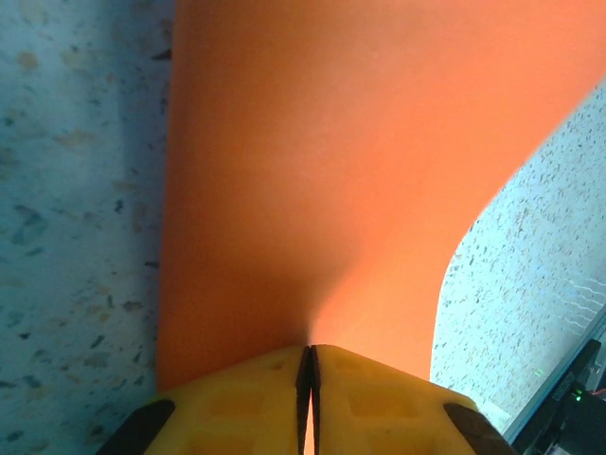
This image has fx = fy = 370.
Q: What's the as-the-crow-flies distance from the spot at pixel (8, 173) to the paper at (331, 171)?
A: 0.054 m
Q: distance from camera to the paper at (331, 171)?
A: 0.078 m
Q: Which is closer: the spot at pixel (265, 295), the spot at pixel (605, 177)?
A: the spot at pixel (265, 295)
Q: At what distance from the camera does the spot at pixel (456, 271) appear?
A: 0.135 m
